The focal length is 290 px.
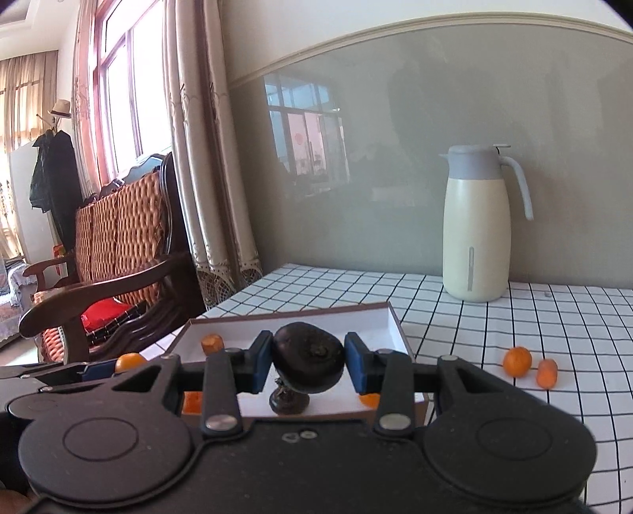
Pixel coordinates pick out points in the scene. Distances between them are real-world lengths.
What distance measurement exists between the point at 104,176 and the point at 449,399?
2.164m

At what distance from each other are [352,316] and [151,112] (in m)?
1.388

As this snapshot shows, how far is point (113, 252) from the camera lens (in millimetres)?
1133

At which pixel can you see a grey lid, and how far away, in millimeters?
[473, 163], 393 millimeters

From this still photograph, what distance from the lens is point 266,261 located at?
86.0 cm

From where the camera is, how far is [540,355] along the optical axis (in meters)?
0.296

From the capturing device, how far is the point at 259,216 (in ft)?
2.690

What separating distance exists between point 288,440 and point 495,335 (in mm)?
422

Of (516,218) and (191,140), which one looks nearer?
(516,218)

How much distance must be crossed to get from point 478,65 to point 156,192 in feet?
3.110

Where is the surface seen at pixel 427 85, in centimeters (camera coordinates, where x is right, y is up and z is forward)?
(23.6, 36.7, 47.3)

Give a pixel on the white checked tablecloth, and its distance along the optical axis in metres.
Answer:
(494, 327), 0.381 metres

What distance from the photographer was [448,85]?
451 millimetres

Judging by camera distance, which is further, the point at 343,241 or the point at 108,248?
the point at 108,248

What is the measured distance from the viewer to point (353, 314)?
438mm

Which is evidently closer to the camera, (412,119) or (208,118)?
(412,119)

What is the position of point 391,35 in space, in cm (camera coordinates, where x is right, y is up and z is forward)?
(17.4, 49.5, 46.4)

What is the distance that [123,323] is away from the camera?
80.8cm

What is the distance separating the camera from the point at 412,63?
46.9 cm
